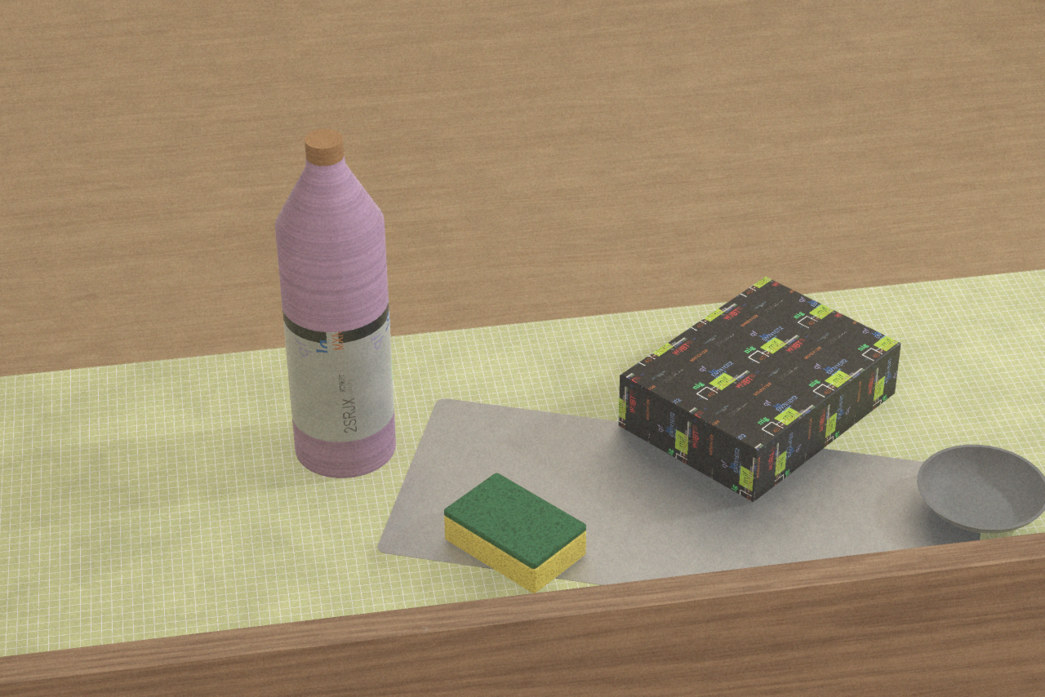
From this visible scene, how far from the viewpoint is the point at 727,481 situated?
1.821 metres

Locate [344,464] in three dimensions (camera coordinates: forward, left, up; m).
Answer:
(1.831, 0.151, -0.099)

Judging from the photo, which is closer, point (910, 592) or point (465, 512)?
point (910, 592)

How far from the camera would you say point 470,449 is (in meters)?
1.869

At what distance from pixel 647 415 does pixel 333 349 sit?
0.286 meters

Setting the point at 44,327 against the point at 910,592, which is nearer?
the point at 910,592

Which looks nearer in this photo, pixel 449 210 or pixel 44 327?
pixel 44 327

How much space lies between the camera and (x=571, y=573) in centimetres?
174.2

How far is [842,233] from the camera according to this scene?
361.8cm

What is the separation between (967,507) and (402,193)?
6.724ft

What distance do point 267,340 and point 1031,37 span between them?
1.692m

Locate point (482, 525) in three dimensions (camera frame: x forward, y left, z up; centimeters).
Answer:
(174.0, 3.3, -14.3)

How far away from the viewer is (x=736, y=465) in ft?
5.917

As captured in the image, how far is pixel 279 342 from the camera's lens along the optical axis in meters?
3.380

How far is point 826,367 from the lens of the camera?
186.5 centimetres

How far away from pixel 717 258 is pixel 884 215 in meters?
0.319

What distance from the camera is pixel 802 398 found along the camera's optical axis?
1830 mm
